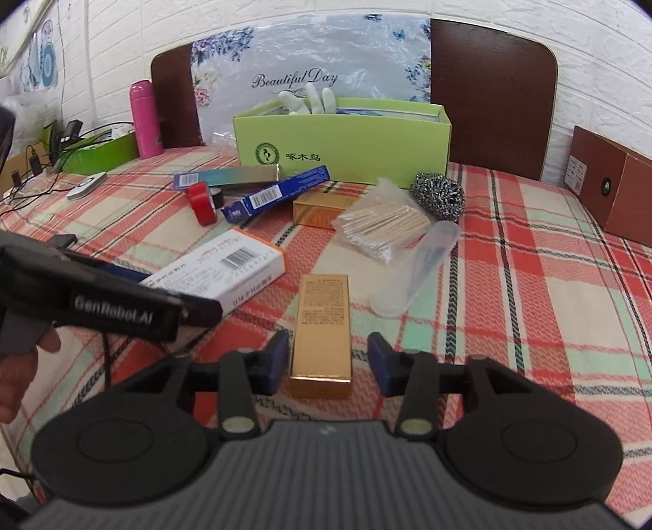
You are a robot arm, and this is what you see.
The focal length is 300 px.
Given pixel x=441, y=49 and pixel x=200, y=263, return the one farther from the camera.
pixel x=441, y=49
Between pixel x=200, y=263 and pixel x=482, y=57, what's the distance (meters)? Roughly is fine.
0.48 metres
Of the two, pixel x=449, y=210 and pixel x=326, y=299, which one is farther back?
pixel x=449, y=210
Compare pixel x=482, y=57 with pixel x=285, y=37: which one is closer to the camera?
pixel x=482, y=57
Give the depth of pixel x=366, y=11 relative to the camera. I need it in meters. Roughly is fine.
0.37 metres
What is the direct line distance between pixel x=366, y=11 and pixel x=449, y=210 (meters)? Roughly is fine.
0.38 metres
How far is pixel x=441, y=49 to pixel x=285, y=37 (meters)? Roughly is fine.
0.27 metres
